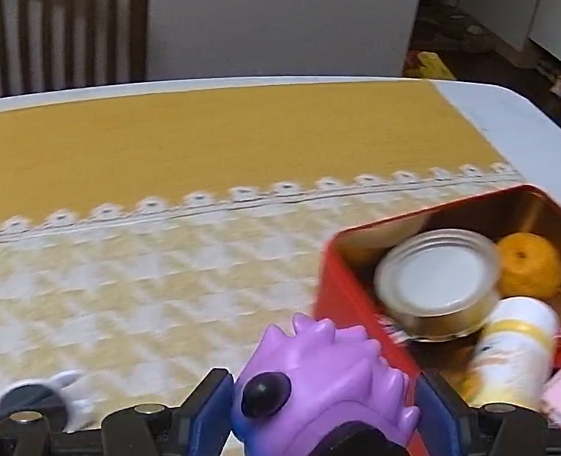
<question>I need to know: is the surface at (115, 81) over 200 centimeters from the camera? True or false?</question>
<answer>False</answer>
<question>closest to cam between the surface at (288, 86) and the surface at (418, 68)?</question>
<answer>The surface at (288, 86)</answer>
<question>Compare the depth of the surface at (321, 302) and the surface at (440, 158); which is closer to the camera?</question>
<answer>The surface at (321, 302)</answer>
